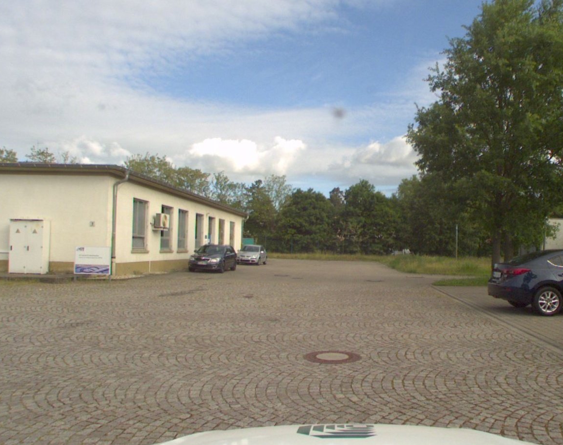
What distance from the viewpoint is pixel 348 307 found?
11.1 metres

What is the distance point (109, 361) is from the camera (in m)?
6.27

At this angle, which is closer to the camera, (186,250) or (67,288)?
(67,288)

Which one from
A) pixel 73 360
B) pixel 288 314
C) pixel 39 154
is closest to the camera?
pixel 73 360

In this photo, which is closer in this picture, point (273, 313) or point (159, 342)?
point (159, 342)

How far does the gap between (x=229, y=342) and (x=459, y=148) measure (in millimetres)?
13384

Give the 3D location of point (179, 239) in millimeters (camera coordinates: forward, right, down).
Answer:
(26854, -5492, 1002)

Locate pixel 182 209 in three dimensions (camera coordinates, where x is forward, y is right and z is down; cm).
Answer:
(2677, -532, -69)

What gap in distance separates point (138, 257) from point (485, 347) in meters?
17.5

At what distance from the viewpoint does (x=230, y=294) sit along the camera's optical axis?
14.0 m

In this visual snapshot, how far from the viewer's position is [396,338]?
7350mm

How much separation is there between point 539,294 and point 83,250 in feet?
48.4

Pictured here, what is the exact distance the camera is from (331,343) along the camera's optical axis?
7113 mm

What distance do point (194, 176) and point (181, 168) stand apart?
15.6ft

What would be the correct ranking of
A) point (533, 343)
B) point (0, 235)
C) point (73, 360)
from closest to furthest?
1. point (73, 360)
2. point (533, 343)
3. point (0, 235)

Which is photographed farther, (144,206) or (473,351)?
(144,206)

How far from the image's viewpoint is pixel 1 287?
15.1 m

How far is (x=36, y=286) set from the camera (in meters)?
15.8

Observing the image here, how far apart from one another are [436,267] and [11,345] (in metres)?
23.0

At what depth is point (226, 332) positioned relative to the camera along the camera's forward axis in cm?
810

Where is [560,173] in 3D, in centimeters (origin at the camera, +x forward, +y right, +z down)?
(1599, 1002, -175)

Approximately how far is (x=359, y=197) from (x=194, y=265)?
153 ft

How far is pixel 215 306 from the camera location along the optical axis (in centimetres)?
1122
